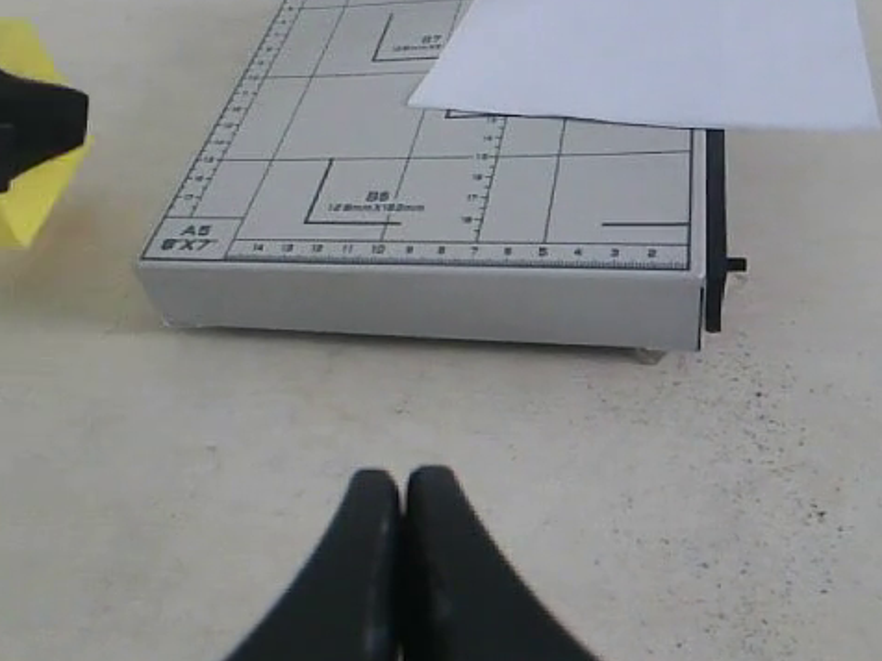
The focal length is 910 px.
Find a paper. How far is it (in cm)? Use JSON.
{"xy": [725, 41], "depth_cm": 31.4}
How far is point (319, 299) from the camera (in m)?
0.289
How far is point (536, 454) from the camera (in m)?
0.260
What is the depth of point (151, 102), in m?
0.441
